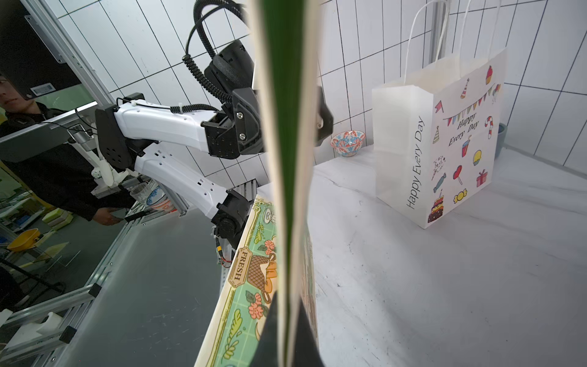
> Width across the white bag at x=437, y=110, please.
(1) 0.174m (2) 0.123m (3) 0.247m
3
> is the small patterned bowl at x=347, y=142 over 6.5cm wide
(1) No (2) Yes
2
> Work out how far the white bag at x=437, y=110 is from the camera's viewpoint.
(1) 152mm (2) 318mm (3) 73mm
2
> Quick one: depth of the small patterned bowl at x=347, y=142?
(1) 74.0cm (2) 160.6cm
1
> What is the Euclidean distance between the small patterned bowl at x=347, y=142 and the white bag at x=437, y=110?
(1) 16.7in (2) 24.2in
1
